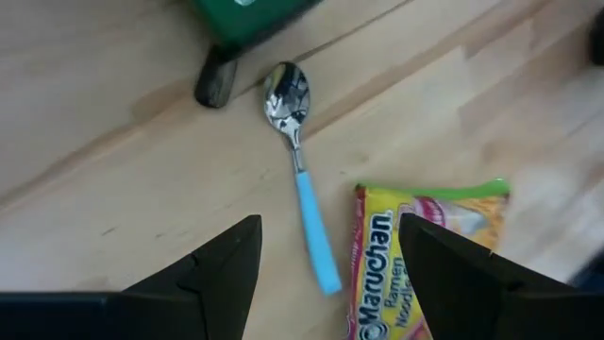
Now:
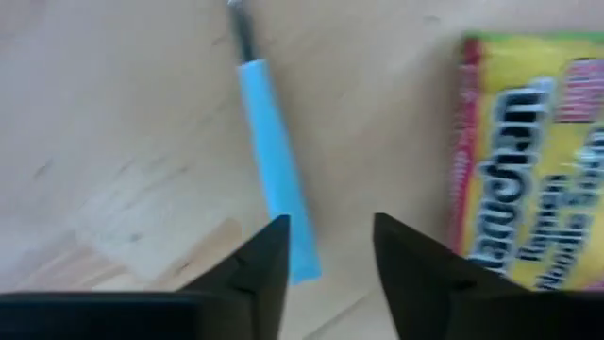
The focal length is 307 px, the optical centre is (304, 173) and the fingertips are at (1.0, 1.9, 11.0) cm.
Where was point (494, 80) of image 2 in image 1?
[369, 208]
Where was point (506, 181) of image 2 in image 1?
[376, 259]
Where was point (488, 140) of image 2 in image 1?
[368, 237]
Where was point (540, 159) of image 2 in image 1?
[389, 248]
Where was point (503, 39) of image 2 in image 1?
[372, 188]
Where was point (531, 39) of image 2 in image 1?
[385, 190]
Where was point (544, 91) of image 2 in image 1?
[390, 216]
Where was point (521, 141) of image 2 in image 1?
[381, 238]
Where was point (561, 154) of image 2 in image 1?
[398, 247]
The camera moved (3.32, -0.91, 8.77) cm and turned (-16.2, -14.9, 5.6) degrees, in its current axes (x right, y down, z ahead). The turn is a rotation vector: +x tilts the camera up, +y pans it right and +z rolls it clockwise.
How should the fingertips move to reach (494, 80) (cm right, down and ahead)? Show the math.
Match in image 1: (369, 208)
Lens distortion: small
Without the rotation = (369, 208) rotated by (16.2, 14.9, -5.6) degrees = (460, 108)
Shift in x = 460 - 494 = -34 px
Pixels from centre = 460 - 304 = 156 px
Depth = (focal length * move right - pixels from centre * move ahead) / shift = (307 * 3.32 - 156 * 8.77) / (-34) = (1019.24 - 1368.12) / (-34) = -348.88 / (-34) = 10.3 cm
Right of the camera = (x - centre x) * depth / focal length = (494 - 304) * 10.3 / 307 = 6.4 cm
Down from the camera = (y - centre y) * depth / focal length = (80 - 173) * 10.3 / 307 = -3.1 cm
Offset = (right, down, depth) - fingertips = (6.4, -3.1, 10.3) - (1.0, 1.9, 11.0) = (5.4, -5.0, -0.7) cm
Between the fingers? no
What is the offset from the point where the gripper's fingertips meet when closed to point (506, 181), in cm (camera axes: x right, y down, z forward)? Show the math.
Match in image 1: (376, 259)
Lens distortion: small
Without the rotation = (376, 259) rotated by (16.2, 14.9, -5.6) degrees = (468, 162)
Shift in x = 468 - 506 = -38 px
Pixels from centre = 468 - 304 = 164 px
Depth = (focal length * move right - pixels from centre * move ahead) / shift = (307 * 3.32 - 164 * 8.77) / (-38) = (1019.24 - 1438.28) / (-38) = -419.04 / (-38) = 11.0 cm
Right of the camera = (x - centre x) * depth / focal length = (506 - 304) * 11.0 / 307 = 7.2 cm
Down from the camera = (y - centre y) * depth / focal length = (181 - 173) * 11.0 / 307 = 0.3 cm
Offset = (right, down, depth) - fingertips = (7.2, 0.3, 11.0) - (1.0, 1.9, 11.0) = (6.2, -1.6, 0.0) cm
Between the fingers? no
